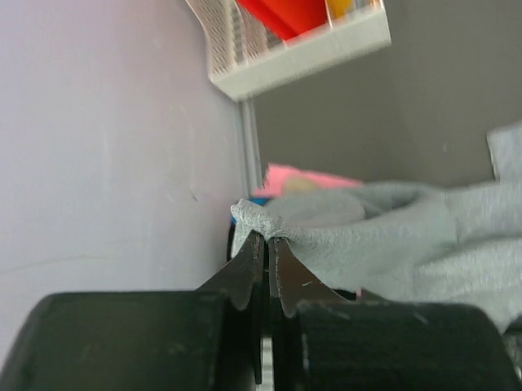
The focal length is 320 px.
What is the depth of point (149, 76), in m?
0.504
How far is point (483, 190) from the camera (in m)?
0.448
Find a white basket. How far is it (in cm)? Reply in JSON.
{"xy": [250, 63], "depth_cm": 57.4}
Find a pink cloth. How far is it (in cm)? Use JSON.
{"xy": [276, 175], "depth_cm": 59.1}
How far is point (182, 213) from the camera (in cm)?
51.4
